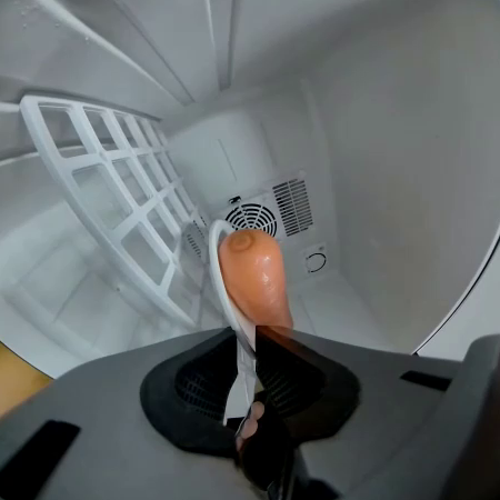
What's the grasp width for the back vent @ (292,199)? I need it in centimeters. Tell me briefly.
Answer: In reality, the back vent @ (292,199) is 4.5 cm wide.
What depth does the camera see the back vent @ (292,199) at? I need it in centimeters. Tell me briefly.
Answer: Along the camera's viewing axis, the back vent @ (292,199) is 23.7 cm out.
